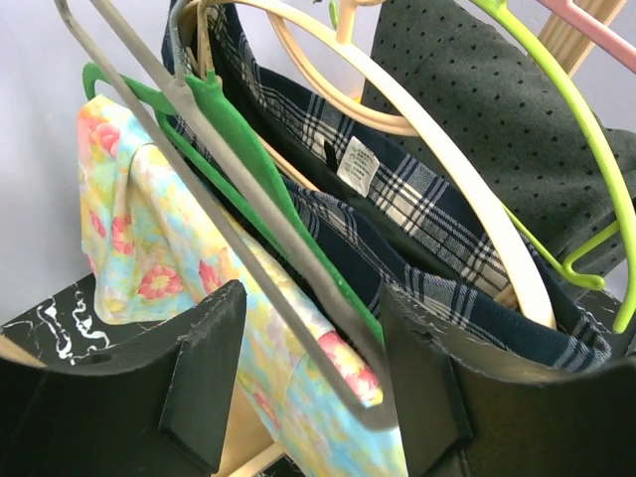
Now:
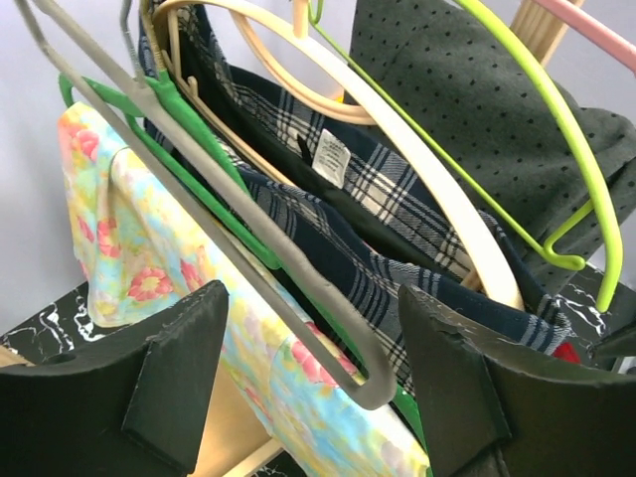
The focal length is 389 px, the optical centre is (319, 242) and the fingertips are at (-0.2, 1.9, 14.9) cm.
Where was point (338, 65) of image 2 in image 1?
[379, 72]
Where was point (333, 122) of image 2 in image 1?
[364, 130]
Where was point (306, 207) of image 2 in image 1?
[335, 214]
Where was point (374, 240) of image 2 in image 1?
[401, 252]
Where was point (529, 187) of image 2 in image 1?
[549, 204]
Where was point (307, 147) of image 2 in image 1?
[334, 154]
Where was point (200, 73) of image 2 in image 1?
[225, 72]
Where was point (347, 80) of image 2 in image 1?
[388, 89]
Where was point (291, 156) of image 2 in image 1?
[316, 162]
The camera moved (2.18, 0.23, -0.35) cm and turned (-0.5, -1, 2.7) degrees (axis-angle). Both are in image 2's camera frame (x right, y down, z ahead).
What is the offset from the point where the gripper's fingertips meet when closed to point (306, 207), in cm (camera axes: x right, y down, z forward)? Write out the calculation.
Same point in image 1: (335, 214)
Lens distortion: small
Without the rotation = (335, 214) rotated by (0.5, 1, -2.7) degrees = (340, 210)
Shift in x = 340 − 306 = 34 px
Pixels from centre = 340 − 319 = 21 px
Depth = (focal length × move right − pixels from centre × move ahead) / shift = (389 × 2.18 − 21 × (-0.35)) / 34 = (848.02 − (-7.35)) / 34 = 855.37 / 34 = 25.2 cm
Right of the camera = (x − centre x) × depth / focal length = (306 − 319) × 25.2 / 389 = -0.8 cm
Down from the camera = (y − centre y) × depth / focal length = (207 − 242) × 25.2 / 389 = -2.3 cm
From the fingertips = (right, down, depth) − fingertips = (-0.8, -2.3, 25.2) − (-0.2, 1.9, 14.9) = (-0.6, -4.2, 10.3) cm
Would closing now pinch that exact spot? no
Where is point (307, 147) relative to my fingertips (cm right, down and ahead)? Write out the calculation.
Same point in image 1: (334, 154)
Lens distortion: small
Without the rotation = (334, 154) rotated by (0.5, 1, -2.7) degrees = (337, 150)
Shift in x = 337 − 307 = 30 px
Pixels from centre = 337 − 319 = 18 px
Depth = (focal length × move right − pixels from centre × move ahead) / shift = (389 × 2.18 − 18 × (-0.35)) / 30 = (848.02 − (-6.3)) / 30 = 854.32 / 30 = 28.5 cm
Right of the camera = (x − centre x) × depth / focal length = (307 − 319) × 28.5 / 389 = -0.9 cm
Down from the camera = (y − centre y) × depth / focal length = (147 − 242) × 28.5 / 389 = -7.0 cm
From the fingertips = (right, down, depth) − fingertips = (-0.9, -7.0, 28.5) − (-0.2, 1.9, 14.9) = (-0.7, -8.9, 13.6) cm
Would closing now pinch that exact spot? no
